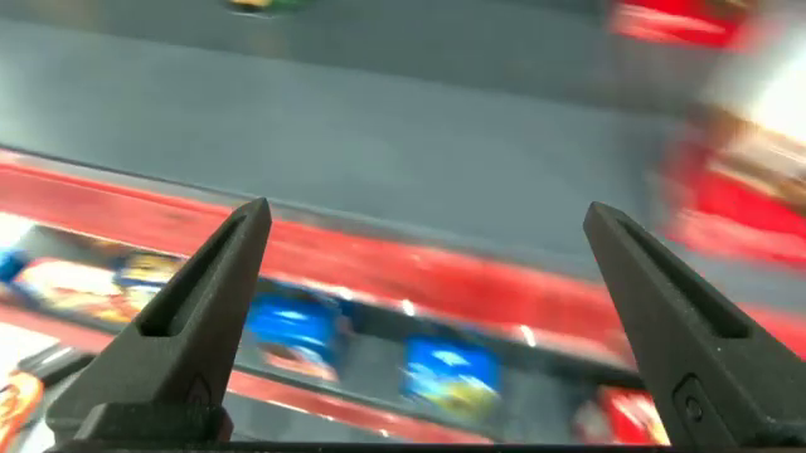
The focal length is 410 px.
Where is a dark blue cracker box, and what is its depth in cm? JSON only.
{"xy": [451, 366], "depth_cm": 42.9}
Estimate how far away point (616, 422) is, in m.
0.419
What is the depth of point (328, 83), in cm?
30.7
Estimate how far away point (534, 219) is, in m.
0.233
